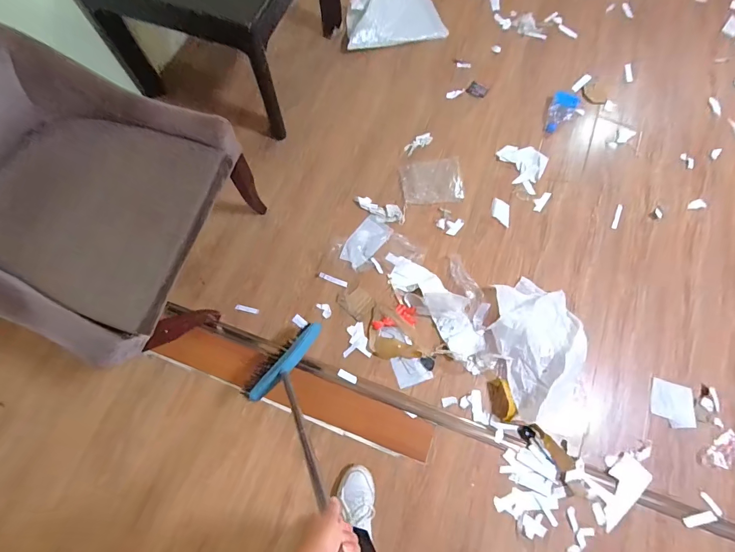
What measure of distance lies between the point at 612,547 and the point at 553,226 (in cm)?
92.9

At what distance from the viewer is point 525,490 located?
1.05m

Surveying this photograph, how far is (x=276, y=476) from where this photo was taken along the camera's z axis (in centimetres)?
106.2

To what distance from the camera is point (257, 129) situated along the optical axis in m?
1.31

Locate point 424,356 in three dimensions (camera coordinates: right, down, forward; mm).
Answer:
(171, 240, 1149)

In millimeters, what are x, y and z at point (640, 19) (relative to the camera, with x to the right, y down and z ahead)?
(1127, -1060, 1592)

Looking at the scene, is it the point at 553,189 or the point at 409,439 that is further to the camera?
the point at 553,189

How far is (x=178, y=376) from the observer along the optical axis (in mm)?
1134

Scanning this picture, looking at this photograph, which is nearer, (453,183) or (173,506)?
(173,506)

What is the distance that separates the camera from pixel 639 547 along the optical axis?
1.03 m

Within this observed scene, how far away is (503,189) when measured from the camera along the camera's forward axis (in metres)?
1.33

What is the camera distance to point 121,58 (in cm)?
127.7

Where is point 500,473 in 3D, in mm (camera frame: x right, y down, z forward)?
(370, 548, 1072)

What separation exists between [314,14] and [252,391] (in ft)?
4.68

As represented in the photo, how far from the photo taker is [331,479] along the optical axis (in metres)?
1.05

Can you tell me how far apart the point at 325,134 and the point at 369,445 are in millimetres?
1039

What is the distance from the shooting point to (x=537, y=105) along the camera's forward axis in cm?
145.1

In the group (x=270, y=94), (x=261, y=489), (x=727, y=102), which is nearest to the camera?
(x=261, y=489)

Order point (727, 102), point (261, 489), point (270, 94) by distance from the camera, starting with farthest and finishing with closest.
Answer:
1. point (727, 102)
2. point (270, 94)
3. point (261, 489)

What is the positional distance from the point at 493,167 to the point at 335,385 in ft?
3.01

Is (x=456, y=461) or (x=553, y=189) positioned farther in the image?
(x=553, y=189)

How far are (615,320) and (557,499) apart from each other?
56.1cm

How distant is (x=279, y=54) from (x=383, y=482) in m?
1.51
